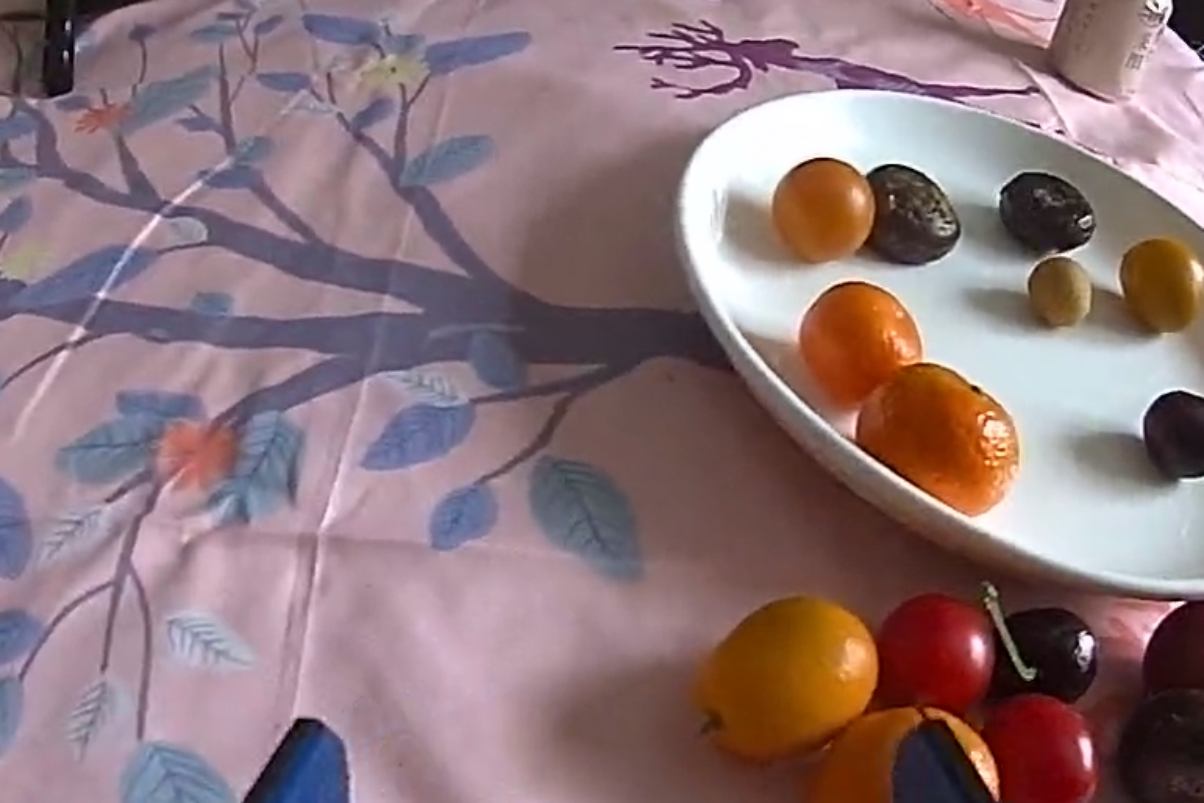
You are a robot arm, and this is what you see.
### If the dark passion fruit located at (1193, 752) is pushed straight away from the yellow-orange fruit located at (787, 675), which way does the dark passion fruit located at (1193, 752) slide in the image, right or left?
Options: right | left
right

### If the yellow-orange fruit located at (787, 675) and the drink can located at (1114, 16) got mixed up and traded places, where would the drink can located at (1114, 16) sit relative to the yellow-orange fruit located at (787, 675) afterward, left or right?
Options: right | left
left

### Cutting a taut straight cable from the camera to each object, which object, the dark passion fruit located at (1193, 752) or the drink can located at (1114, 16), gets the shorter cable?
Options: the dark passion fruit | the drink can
the dark passion fruit

